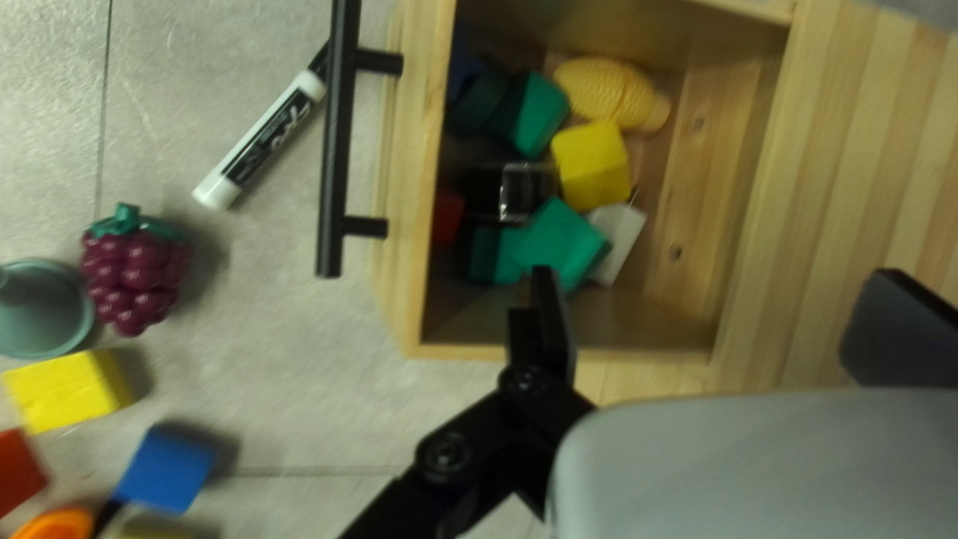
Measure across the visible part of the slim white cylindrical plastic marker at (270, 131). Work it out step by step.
True size ~ 9.3 cm
Endpoints: (204, 205), (319, 78)
Size in the image = sqrt((319 - 204)**2 + (205 - 78)**2) = 171 px
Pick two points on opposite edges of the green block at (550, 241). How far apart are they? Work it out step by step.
True size ~ 4.6 cm
Endpoints: (529, 224), (589, 273)
Size in the image = sqrt((589 - 529)**2 + (273 - 224)**2) = 77 px
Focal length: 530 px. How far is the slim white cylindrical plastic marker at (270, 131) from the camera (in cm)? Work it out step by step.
Distance = focal length * true size / size in the image = 530 * 9.3 / 171 = 28.8 cm
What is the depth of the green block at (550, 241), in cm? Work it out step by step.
Distance = focal length * true size / size in the image = 530 * 4.6 / 77 = 31.7 cm
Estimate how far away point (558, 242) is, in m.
0.309
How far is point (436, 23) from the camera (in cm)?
17.4
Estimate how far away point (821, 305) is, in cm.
24.2
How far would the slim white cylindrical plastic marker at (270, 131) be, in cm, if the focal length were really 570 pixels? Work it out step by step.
Distance = focal length * true size / size in the image = 570 * 9.3 / 171 = 31.0 cm
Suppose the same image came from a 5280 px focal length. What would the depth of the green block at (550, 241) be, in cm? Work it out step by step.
Distance = focal length * true size / size in the image = 5280 * 4.6 / 77 = 315.4 cm
